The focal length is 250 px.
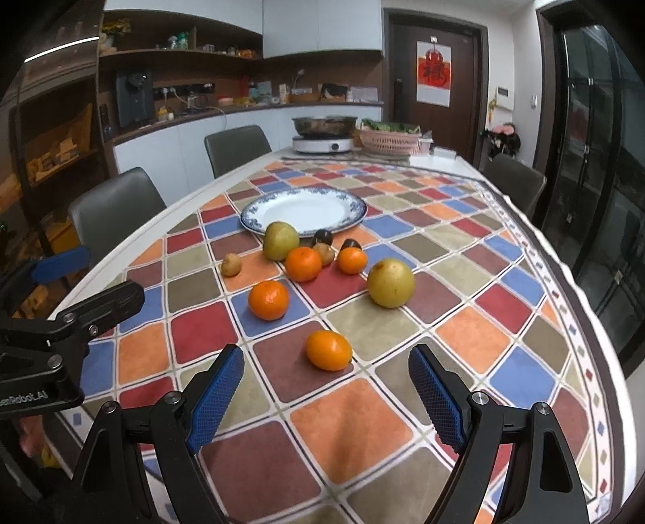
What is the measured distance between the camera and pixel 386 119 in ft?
5.932

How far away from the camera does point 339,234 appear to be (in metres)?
0.366

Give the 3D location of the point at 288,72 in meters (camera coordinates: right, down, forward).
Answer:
(-0.351, -1.927, 1.727)

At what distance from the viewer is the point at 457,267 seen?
302mm

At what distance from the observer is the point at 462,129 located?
1.842 metres

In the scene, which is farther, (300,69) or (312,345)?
(300,69)

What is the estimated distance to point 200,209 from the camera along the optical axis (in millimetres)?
478

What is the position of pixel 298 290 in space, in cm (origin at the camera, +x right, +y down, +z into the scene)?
(-3.1, 1.3, 27.3)

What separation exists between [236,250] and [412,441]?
315mm

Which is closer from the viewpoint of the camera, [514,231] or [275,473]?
[275,473]

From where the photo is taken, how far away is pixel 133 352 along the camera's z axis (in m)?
0.197

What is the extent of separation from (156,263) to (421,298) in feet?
1.244

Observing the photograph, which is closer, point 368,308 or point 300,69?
point 368,308

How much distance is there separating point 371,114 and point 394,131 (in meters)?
1.104

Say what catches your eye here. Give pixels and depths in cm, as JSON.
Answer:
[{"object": "blue-rimmed white plate", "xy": [355, 206], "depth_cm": 42.7}, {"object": "hotplate", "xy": [321, 145], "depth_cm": 80.9}, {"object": "yellow pear", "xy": [390, 283], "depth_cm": 22.5}, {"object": "small brown fruit", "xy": [231, 265], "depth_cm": 28.3}, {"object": "green pear", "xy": [281, 241], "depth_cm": 29.1}]

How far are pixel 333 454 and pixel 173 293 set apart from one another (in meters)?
0.257

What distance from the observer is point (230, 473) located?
0.406ft

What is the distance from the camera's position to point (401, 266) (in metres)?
0.230
